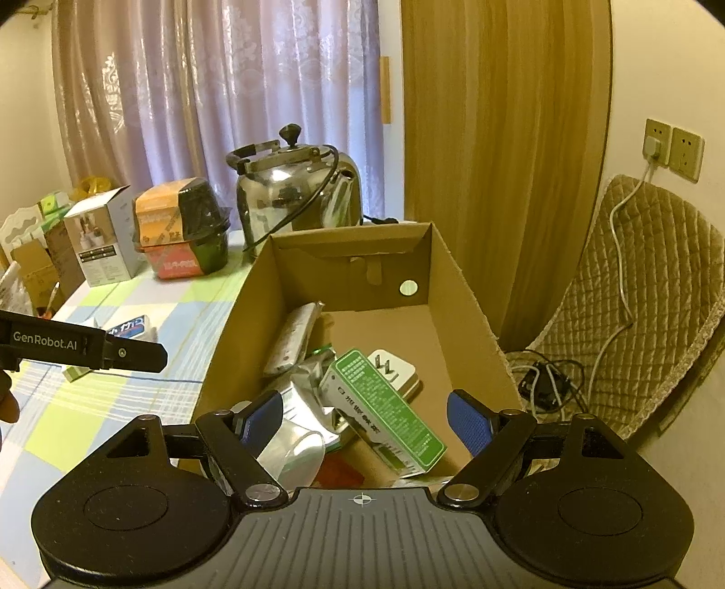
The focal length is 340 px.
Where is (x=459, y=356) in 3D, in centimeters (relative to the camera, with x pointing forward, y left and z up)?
(33.6, -10.0, -4.4)

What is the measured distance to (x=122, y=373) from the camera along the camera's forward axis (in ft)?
1.320

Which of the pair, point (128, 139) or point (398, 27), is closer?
point (398, 27)

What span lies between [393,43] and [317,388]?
830 millimetres

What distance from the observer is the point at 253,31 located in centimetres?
104.4

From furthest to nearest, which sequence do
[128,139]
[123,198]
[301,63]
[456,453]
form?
[128,139] → [301,63] → [123,198] → [456,453]

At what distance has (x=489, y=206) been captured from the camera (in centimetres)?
71.3

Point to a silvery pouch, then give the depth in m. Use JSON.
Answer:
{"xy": [308, 380], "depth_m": 0.265}

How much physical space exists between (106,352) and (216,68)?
1.587 meters

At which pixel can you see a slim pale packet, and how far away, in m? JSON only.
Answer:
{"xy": [295, 337], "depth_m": 0.376}

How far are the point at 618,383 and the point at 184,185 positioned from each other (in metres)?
0.891

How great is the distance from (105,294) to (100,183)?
1.211 m

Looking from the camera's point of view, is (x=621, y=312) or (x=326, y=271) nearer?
(x=326, y=271)

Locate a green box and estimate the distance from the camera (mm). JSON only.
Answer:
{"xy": [390, 419], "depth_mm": 255}

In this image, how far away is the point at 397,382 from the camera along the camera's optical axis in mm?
342

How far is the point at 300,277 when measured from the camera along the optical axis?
1.480 feet

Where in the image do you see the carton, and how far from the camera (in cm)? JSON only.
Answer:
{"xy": [458, 276], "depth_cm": 32.0}

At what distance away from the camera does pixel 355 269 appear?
444mm

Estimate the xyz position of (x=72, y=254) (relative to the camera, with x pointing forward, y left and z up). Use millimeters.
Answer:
(1013, 1201, 246)

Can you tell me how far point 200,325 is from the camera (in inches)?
18.97

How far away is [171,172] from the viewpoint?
137.5cm

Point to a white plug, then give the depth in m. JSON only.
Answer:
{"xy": [399, 371], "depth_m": 0.351}
